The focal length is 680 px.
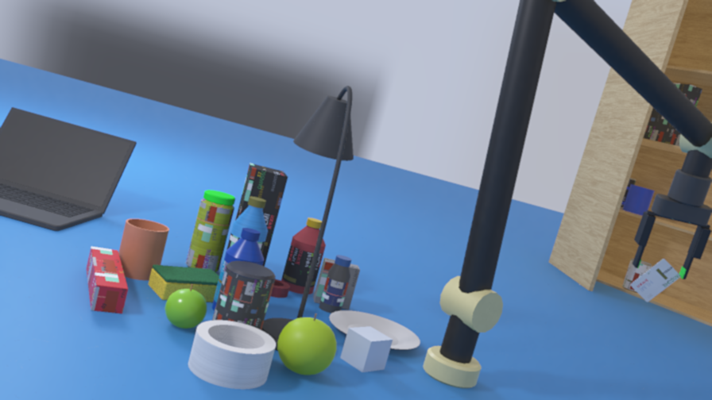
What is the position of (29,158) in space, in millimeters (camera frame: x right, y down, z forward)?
(-733, -94, 1524)

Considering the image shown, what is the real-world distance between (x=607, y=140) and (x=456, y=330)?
1572 millimetres

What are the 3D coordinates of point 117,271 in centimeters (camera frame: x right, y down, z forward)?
(-36.7, 10.9, 104.4)

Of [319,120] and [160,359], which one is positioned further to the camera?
[319,120]

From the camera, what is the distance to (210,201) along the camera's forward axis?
1.268 meters

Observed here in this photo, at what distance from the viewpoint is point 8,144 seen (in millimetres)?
1533

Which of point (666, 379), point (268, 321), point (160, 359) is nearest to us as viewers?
point (160, 359)

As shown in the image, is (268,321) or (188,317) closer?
(188,317)

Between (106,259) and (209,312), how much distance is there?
0.183 meters

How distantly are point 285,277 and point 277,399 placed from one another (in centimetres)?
49.3

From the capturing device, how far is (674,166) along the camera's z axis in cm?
260.1

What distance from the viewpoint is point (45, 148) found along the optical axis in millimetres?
1538

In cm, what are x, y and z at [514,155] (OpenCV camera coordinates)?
(23.6, -6.7, 101.0)

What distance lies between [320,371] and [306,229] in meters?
0.432

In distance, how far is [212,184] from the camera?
7.566ft

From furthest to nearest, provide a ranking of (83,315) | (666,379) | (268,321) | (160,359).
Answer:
(666,379), (268,321), (83,315), (160,359)

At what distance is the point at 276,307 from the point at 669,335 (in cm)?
124.2

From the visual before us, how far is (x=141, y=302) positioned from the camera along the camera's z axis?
1051mm

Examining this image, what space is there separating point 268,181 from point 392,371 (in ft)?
1.413

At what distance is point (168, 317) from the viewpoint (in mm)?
981

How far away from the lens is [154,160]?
2474mm

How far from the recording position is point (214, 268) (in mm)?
1293

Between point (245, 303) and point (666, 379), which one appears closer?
point (245, 303)
